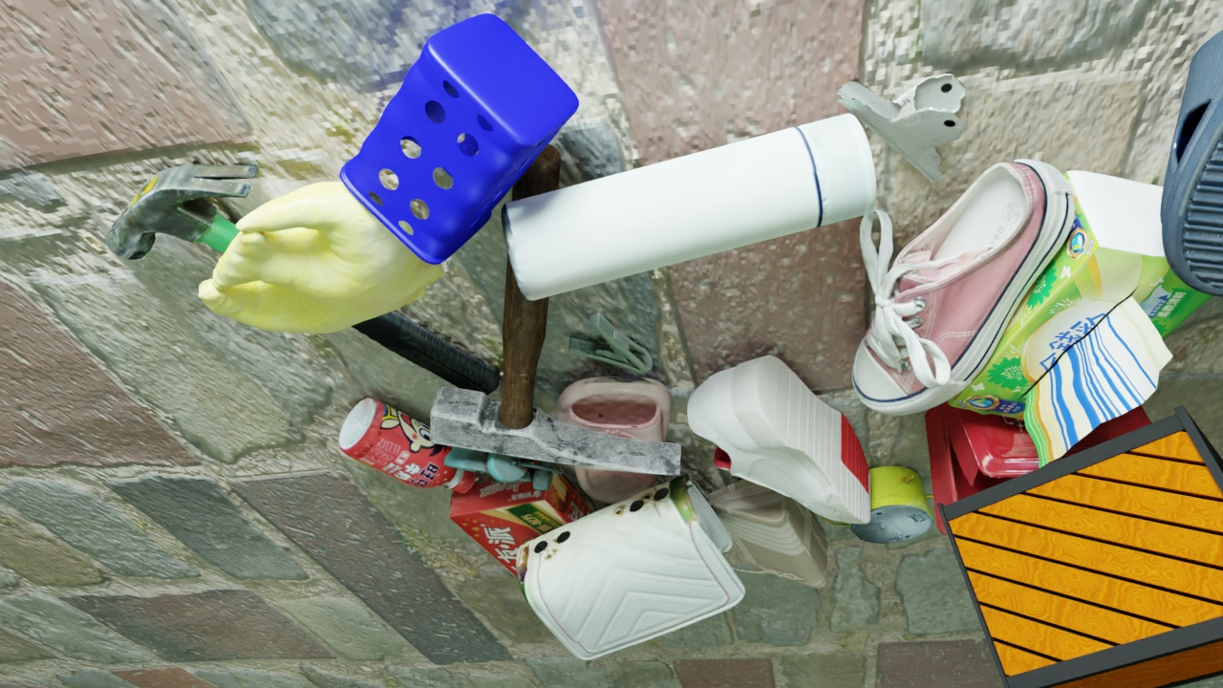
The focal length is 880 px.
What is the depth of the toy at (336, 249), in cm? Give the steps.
Edge pixels: (203, 280), (439, 279)
Real span ≈ 16.2 cm
Span in pixels = √((439 - 203)² + (280 - 279)²) = 236 px
Distance from the camera = focal length · real span / span in pixels = 880 · 16.2 / 236 = 60.4 cm
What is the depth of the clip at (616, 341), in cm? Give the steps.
Edge pixels: (571, 334), (653, 366)
Real span ≈ 7.5 cm
Span in pixels = √((653 - 571)² + (366 - 334)²) = 88 px
Distance from the camera = focal length · real span / span in pixels = 880 · 7.5 / 88 = 75.0 cm
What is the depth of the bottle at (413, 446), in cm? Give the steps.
Edge pixels: (345, 418), (474, 483)
Real span ≈ 14.1 cm
Span in pixels = √((474 - 345)² + (483 - 418)²) = 144 px
Distance from the camera = focal length · real span / span in pixels = 880 · 14.1 / 144 = 86.2 cm
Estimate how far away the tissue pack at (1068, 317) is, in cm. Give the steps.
Edge pixels: (1161, 186), (1032, 440)
Real span ≈ 20.3 cm
Span in pixels = √((1161 - 1032)² + (440 - 186)²) = 285 px
Distance from the camera = focal length · real span / span in pixels = 880 · 20.3 / 285 = 62.7 cm
